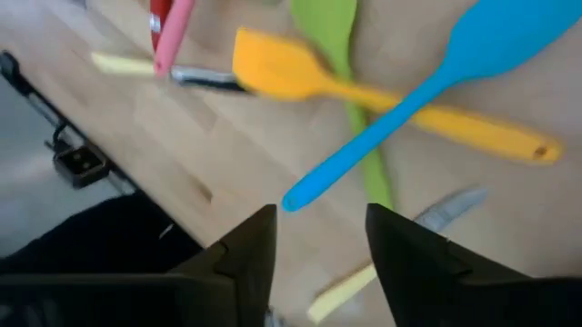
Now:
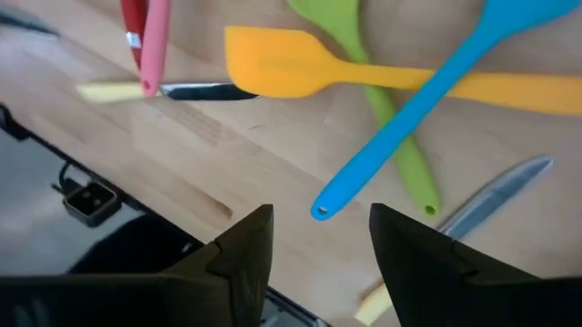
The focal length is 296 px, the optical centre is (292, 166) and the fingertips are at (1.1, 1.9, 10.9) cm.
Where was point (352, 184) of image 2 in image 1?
[321, 183]
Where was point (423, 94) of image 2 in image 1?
[390, 115]
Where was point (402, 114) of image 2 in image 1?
[372, 129]
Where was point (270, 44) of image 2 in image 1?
[273, 50]
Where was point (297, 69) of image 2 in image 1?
[292, 76]
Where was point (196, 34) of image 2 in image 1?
[212, 30]
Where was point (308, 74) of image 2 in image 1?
[301, 82]
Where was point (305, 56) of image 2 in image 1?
[300, 67]
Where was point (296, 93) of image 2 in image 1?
[289, 96]
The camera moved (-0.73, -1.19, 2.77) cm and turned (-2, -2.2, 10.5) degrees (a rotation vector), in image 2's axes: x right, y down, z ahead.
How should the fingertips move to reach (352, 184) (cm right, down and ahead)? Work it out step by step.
Same point in image 1: (321, 183)
Lens distortion: small
Without the rotation = (321, 183) rotated by (2, 2.2, -10.5) degrees = (334, 166)
Parallax in x = 334 - 352 = -18 px
Pixels from centre = 334 - 292 = 42 px
Depth = (focal length · move right - pixels from centre · move ahead) / parallax = (296 · (-0.73) - 42 · 2.77) / (-18) = (-216.08 - 116.34) / (-18) = -332.42 / (-18) = 18.5 cm
Right of the camera = (x - centre x) · depth / focal length = (352 - 292) · 18.5 / 296 = 3.8 cm
Down from the camera = (y - centre y) · depth / focal length = (184 - 166) · 18.5 / 296 = 1.1 cm
Offset = (right, down, depth) - fingertips = (3.8, 1.1, 18.5) - (1.1, 1.9, 10.9) = (2.7, -0.8, 7.6) cm
Is that point where the fingertips would close? no
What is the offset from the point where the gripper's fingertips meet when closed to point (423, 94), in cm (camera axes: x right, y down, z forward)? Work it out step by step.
Same point in image 1: (390, 115)
Lens distortion: small
Without the rotation = (390, 115) rotated by (2, 2.2, -10.5) degrees = (391, 85)
Parallax in x = 391 - 423 = -32 px
Pixels from centre = 391 - 292 = 99 px
Depth = (focal length · move right - pixels from centre · move ahead) / parallax = (296 · (-0.73) - 99 · 2.77) / (-32) = (-216.08 - 274.23) / (-32) = -490.31 / (-32) = 15.3 cm
Right of the camera = (x - centre x) · depth / focal length = (423 - 292) · 15.3 / 296 = 6.8 cm
Down from the camera = (y - centre y) · depth / focal length = (94 - 166) · 15.3 / 296 = -3.7 cm
Offset = (right, down, depth) - fingertips = (6.8, -3.7, 15.3) - (1.1, 1.9, 10.9) = (5.7, -5.6, 4.4) cm
Is that point where the fingertips would close? no
